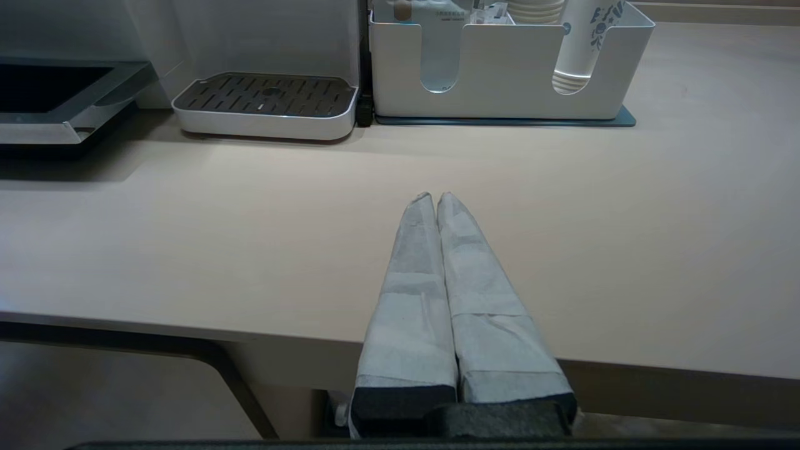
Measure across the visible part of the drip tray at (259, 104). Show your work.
Physical span ≈ 19.3 cm
Opposite edges: (173, 100), (353, 109)
Span in the image = √((353 - 173)² + (109 - 100)²) = 180 px
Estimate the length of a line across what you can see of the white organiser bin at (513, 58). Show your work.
Physical span ≈ 9.9 cm
Opposite edges: (511, 25), (517, 117)
Span in the image = √((517 - 511)² + (117 - 25)²) = 92 px
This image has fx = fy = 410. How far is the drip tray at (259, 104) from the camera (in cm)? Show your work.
Depth = focal length · physical span / span in the image = 410 · 19.3 / 180 = 44.0 cm
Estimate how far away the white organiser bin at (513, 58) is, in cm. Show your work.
Depth = focal length · physical span / span in the image = 410 · 9.9 / 92 = 44.1 cm
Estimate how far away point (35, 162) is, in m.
0.398
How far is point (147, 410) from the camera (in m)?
0.377
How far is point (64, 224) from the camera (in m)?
0.337
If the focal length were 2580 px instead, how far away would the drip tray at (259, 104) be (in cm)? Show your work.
Depth = focal length · physical span / span in the image = 2580 · 19.3 / 180 = 276.6 cm
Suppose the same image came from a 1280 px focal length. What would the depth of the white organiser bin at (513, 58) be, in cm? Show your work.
Depth = focal length · physical span / span in the image = 1280 · 9.9 / 92 = 137.7 cm
